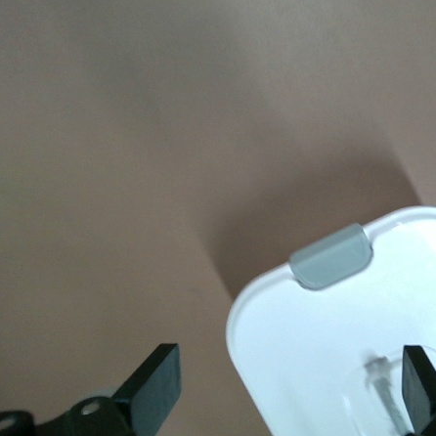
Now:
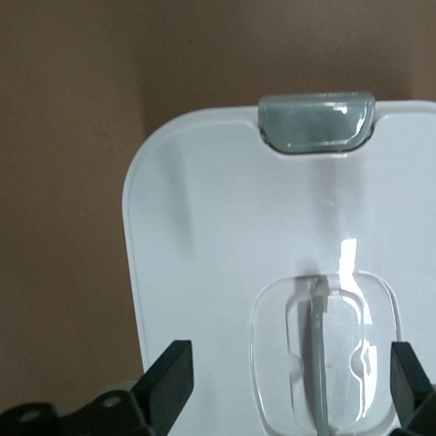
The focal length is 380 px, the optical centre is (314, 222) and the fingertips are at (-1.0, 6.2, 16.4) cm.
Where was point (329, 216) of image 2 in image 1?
[368, 317]
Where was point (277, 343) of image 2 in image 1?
[370, 414]
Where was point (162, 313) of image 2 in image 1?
[288, 425]
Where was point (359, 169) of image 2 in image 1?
[374, 279]
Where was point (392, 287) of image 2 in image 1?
[435, 347]
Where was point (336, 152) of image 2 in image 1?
[354, 274]
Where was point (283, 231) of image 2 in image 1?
[341, 338]
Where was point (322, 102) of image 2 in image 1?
[330, 246]
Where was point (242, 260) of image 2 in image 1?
[322, 367]
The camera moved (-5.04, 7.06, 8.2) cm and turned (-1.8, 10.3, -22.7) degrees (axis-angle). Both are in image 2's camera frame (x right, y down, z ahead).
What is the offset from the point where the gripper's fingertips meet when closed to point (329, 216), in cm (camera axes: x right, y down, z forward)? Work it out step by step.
In image 1: (368, 317)
Lens distortion: small
Without the rotation = (368, 317) rotated by (1.8, -10.3, 22.7) degrees = (263, 305)
Shift in y = 305 - 216 = 89 px
Pixels from centre = 305 - 222 = 83 px
Depth = (focal length · move down - pixels from centre · move ahead) / shift = (380 · 7.06 - 83 · 8.2) / 89 = (2682.8 - 680.6) / 89 = 2002.2 / 89 = 22.5 cm
Right of the camera = (x - centre x) · depth / focal length = (329 - 314) · 22.5 / 380 = 0.9 cm
Down from the camera = (y - centre y) · depth / focal length = (216 - 222) · 22.5 / 380 = -0.4 cm
From the fingertips = (right, down, depth) - fingertips = (0.9, -0.4, 22.5) - (-1.0, 6.2, 16.4) = (1.9, -6.6, 6.1) cm
Between the fingers? no
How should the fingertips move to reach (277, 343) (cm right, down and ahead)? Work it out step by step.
In image 1: (370, 414)
Lens distortion: small
Without the rotation = (370, 414) rotated by (1.8, -10.3, 22.7) degrees = (227, 394)
Shift in y = 394 - 343 = 51 px
Pixels from centre = 394 - 222 = 172 px
Depth = (focal length · move down - pixels from centre · move ahead) / shift = (380 · 7.06 - 172 · 8.2) / 51 = (2682.8 - 1410.4) / 51 = 1272.4 / 51 = 24.9 cm
Right of the camera = (x - centre x) · depth / focal length = (277 - 314) · 24.9 / 380 = -2.4 cm
Down from the camera = (y - centre y) · depth / focal length = (343 - 222) · 24.9 / 380 = 7.9 cm
From the fingertips = (right, down, depth) - fingertips = (-2.4, 7.9, 24.9) - (-1.0, 6.2, 16.4) = (-1.4, 1.7, 8.5) cm
Between the fingers? no
